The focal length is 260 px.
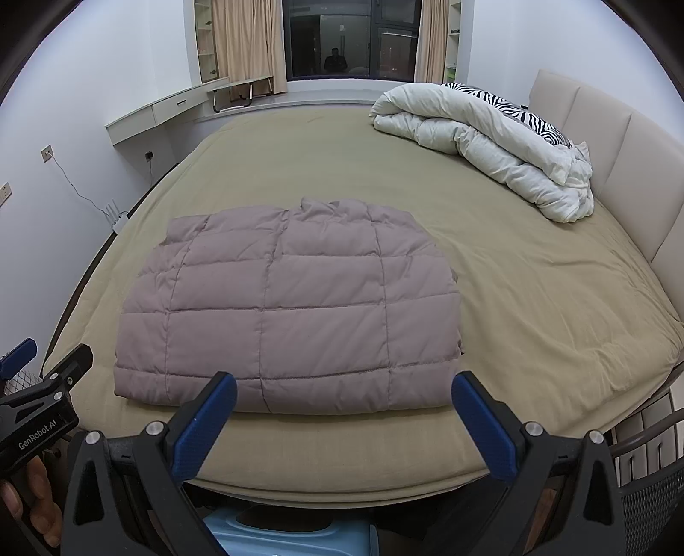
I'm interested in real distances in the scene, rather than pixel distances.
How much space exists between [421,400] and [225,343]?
246 mm

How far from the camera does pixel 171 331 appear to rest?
290 millimetres

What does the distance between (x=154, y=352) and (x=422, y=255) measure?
0.40 m

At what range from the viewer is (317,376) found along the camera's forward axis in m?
0.29

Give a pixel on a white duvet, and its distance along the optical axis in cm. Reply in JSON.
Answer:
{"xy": [491, 141], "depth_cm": 78.1}

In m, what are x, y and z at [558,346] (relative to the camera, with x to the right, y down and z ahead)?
(0.391, 0.092, 0.356)

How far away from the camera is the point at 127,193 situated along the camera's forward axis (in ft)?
4.92

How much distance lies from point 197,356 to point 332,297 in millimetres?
185

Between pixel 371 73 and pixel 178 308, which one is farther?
pixel 371 73

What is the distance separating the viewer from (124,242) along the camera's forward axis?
0.53m

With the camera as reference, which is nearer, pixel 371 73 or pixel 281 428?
pixel 281 428

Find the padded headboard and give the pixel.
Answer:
[619, 141]

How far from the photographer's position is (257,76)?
6.929 feet

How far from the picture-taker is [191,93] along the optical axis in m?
1.43

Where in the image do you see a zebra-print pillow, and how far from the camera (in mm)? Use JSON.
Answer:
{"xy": [512, 107], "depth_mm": 751}

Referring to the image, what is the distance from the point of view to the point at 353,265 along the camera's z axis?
0.36m

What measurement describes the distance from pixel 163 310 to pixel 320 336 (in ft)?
0.72

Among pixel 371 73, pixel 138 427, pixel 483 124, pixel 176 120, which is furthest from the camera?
pixel 371 73

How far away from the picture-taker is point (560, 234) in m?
0.62

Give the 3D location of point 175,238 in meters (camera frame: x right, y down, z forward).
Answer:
(-0.297, -0.102, 0.395)
